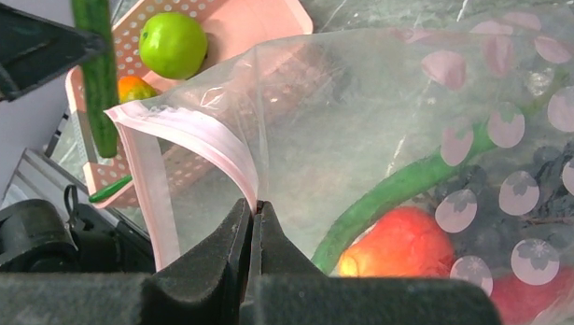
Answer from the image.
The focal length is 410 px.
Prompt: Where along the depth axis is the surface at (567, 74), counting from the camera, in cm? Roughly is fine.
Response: 30

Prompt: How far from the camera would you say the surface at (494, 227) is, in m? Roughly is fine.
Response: 0.29

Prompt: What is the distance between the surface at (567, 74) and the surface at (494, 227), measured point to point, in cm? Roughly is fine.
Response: 12

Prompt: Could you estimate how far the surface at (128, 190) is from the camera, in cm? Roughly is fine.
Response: 43

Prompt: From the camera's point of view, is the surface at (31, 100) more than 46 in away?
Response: No.

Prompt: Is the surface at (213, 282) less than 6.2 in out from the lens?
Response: Yes.

